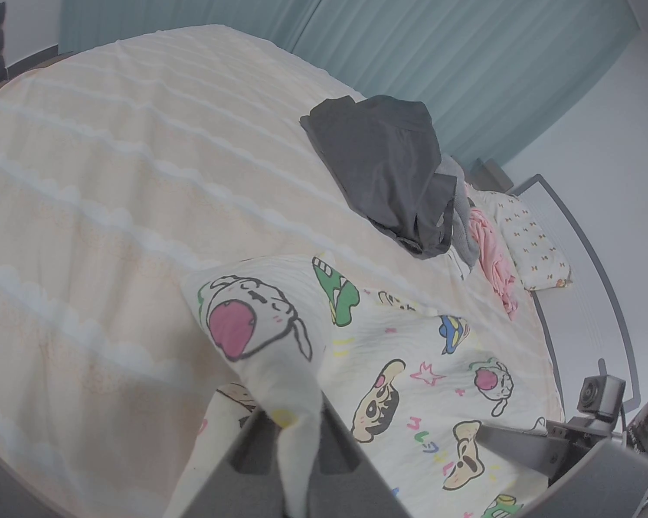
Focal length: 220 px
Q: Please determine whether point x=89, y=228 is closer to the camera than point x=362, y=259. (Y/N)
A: Y.
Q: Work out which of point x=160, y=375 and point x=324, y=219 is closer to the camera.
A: point x=160, y=375
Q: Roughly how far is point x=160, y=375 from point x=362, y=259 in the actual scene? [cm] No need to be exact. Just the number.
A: 22
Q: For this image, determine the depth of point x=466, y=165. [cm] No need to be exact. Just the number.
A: 161
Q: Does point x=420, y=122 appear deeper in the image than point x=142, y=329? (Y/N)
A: Y.
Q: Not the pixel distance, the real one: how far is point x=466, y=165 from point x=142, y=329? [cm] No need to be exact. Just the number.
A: 212
